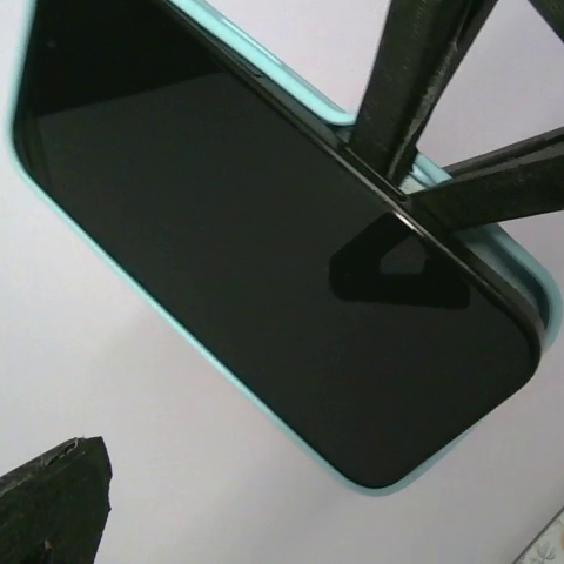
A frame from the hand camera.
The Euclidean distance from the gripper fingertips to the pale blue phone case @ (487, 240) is 5 centimeters.
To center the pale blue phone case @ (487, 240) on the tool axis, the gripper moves 3 centimeters to the right and 3 centimeters up.
